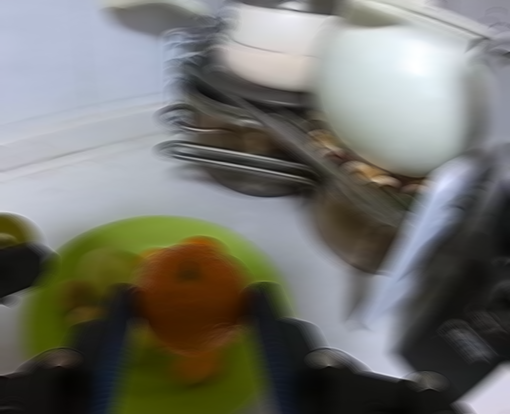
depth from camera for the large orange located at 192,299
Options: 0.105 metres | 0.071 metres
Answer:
0.105 metres
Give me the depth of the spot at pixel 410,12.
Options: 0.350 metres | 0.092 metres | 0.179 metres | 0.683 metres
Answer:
0.179 metres
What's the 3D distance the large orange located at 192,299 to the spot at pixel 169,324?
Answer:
0.012 metres
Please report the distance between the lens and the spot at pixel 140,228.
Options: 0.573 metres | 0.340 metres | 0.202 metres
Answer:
0.340 metres
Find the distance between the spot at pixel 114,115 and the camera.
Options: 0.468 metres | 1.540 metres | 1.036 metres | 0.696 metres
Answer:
0.468 metres
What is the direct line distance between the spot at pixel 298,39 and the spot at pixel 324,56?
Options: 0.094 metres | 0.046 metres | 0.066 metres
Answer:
0.094 metres
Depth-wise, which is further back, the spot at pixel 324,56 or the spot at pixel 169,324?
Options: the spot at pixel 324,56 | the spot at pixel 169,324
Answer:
the spot at pixel 324,56
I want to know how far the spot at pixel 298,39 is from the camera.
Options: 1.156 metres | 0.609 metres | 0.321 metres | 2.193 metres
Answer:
0.321 metres
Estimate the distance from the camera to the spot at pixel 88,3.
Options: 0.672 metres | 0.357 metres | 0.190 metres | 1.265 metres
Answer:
0.357 metres
